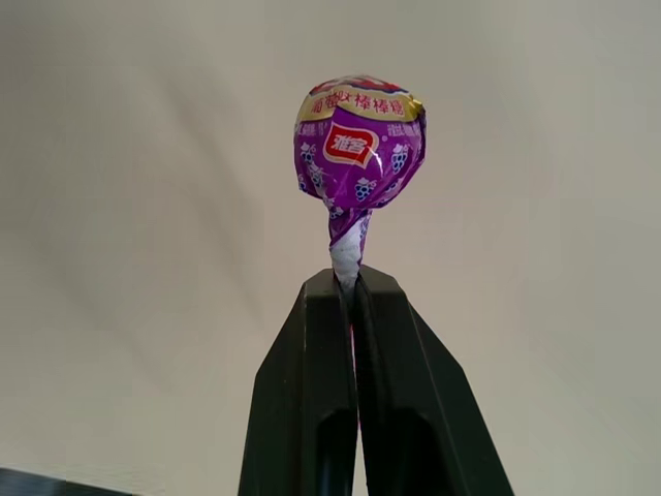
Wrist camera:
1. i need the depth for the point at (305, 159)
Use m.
0.084 m
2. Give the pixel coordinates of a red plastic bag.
No red plastic bag in view
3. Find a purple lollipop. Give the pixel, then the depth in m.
(359, 154), 0.079 m
